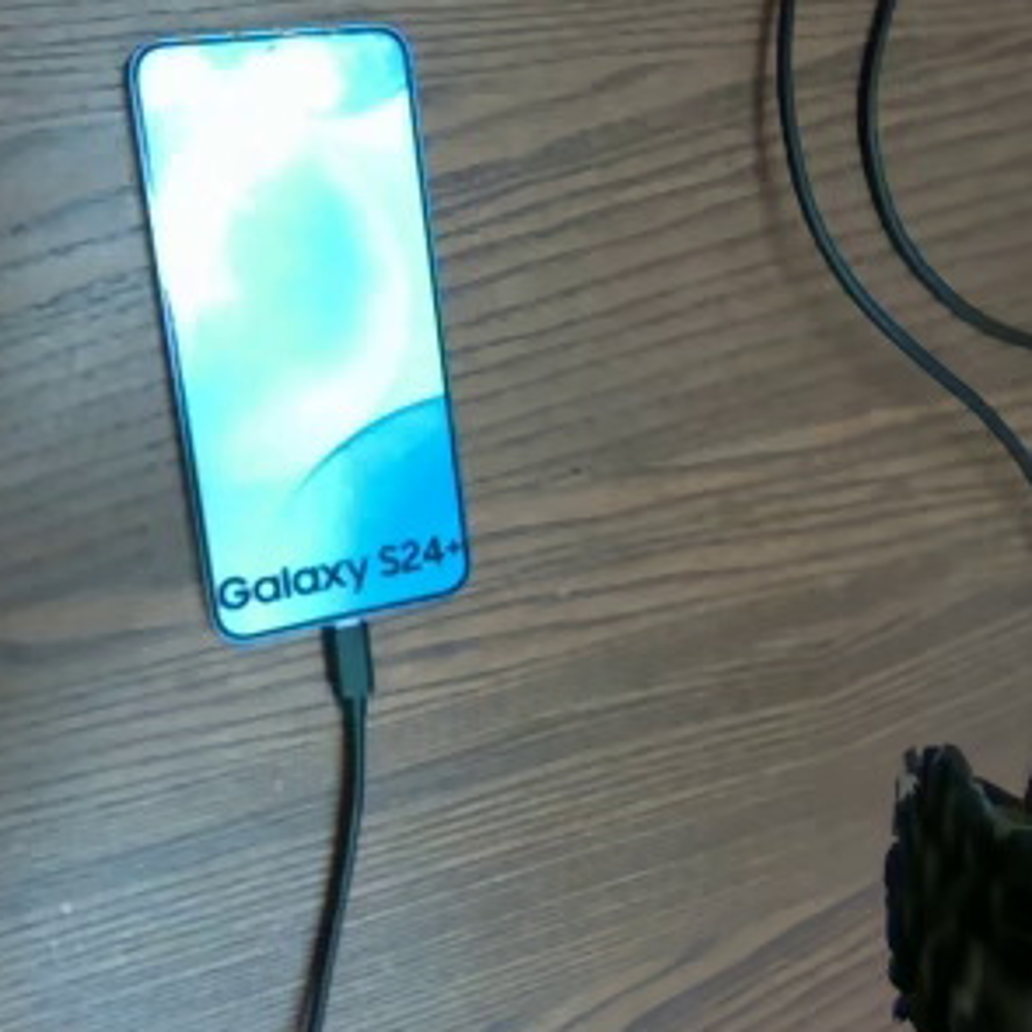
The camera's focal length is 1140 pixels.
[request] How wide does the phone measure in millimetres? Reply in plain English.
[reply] To grasp the phone, the gripper must open about 75 mm.
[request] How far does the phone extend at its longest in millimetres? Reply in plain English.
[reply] Physically, the phone is about 156 mm in length.
